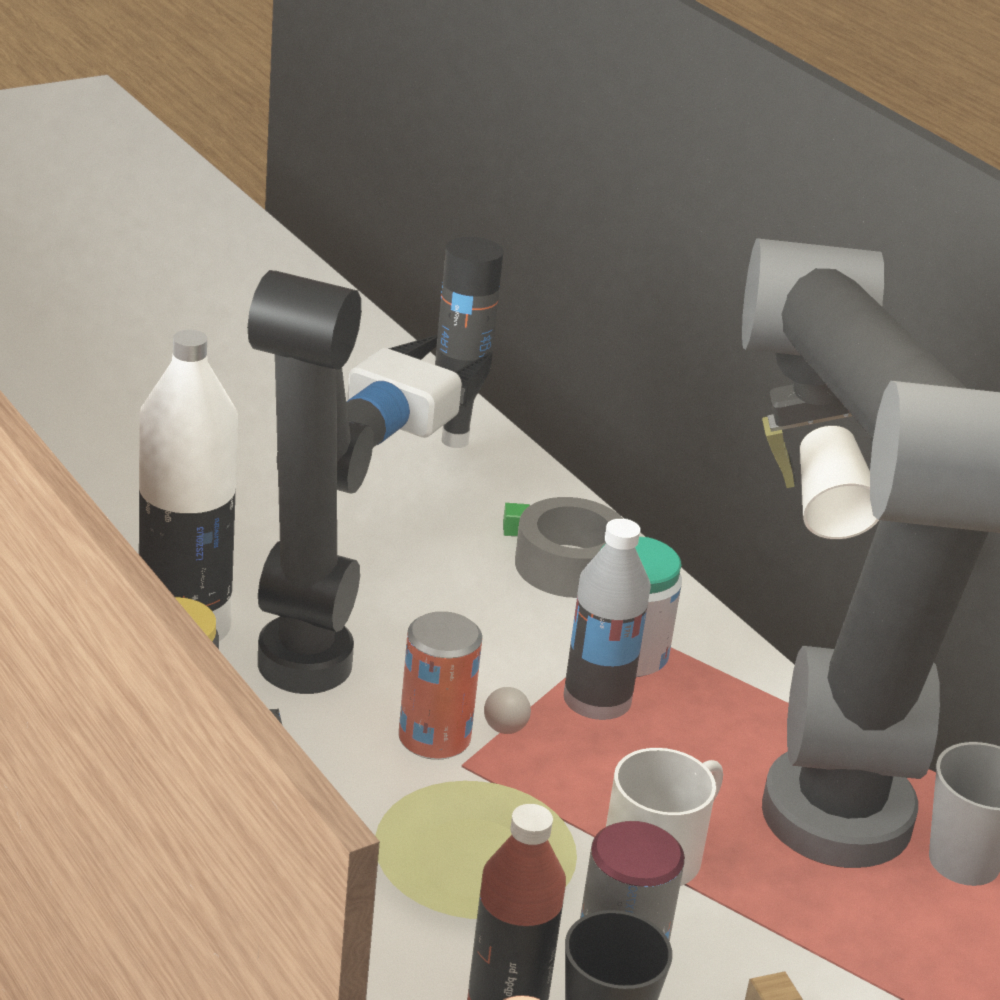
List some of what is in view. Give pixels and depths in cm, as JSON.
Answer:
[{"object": "ball", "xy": [507, 710], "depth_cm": 191.9}]

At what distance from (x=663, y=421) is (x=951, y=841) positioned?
0.945m

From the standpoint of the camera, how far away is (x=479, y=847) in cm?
181.2

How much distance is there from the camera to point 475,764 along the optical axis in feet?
6.252

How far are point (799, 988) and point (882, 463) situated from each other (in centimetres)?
45.0

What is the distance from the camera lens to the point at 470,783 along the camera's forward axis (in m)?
1.864

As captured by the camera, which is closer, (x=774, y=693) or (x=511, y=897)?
(x=511, y=897)

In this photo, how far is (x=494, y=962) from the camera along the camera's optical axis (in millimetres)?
1607

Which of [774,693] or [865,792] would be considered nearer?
[865,792]

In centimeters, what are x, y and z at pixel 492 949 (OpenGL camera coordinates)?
(-0.6, -33.7, -160.2)

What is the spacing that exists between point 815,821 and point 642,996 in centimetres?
32.5

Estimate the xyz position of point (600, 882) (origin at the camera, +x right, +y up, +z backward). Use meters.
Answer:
(0.078, -0.297, -1.660)

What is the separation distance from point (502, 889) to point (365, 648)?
50.4 cm

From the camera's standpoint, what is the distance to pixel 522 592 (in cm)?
214.0

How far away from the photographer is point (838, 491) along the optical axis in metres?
2.131

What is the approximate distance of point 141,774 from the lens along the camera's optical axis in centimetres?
146.4

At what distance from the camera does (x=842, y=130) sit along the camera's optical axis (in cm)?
225.8

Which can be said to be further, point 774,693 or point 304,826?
point 774,693
